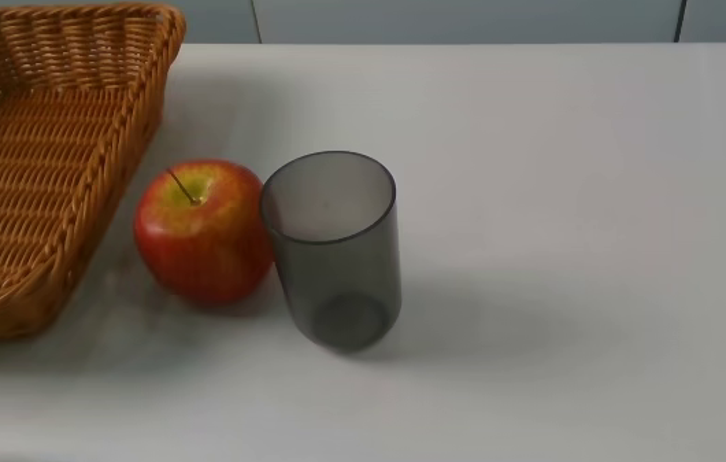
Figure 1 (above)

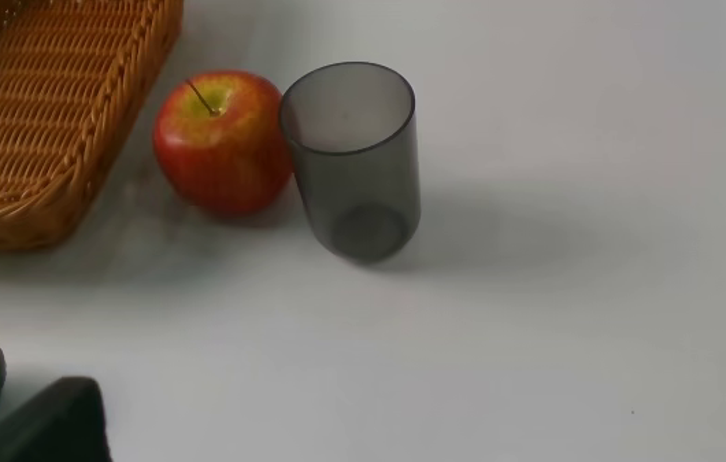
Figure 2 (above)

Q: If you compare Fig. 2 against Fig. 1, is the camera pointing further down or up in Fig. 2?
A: down
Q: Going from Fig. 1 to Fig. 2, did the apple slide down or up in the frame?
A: up
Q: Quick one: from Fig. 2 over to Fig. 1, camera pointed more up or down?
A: up
